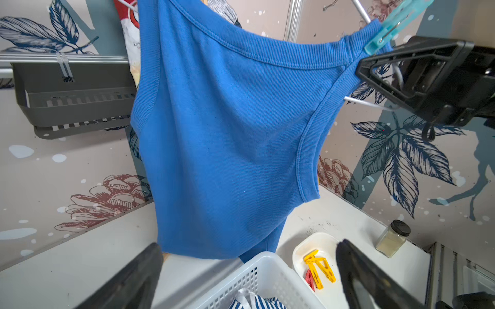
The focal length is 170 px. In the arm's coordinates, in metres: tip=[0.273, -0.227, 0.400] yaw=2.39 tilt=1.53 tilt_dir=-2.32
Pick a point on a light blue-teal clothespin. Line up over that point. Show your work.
Light blue-teal clothespin: at (399, 19)
Spot straight below the gripper: below the image
Offset right in the image ~ 0.134 m
Offset up in the image ~ 0.143 m
Image right, in the arm's axes = (cos(yaw), sin(yaw)) = (cos(2.39), sin(2.39)) = (-0.731, 0.683)
Image up, in the arm's axes = (-sin(yaw), cos(yaw)) = (-0.683, -0.731)
Move = offset right * image right + offset up * image up = 0.134 * (-0.731, 0.683) + 0.143 * (-0.683, -0.731) = (-0.196, -0.013) m
Goal = tip + move = (0.273, -0.227) + (-0.196, -0.013) = (0.077, -0.240) m
Length of the move = sqrt((-0.196)**2 + (-0.013)**2) = 0.196 m
Already lined up (within 0.02 m)? 0.196 >= 0.02, so no
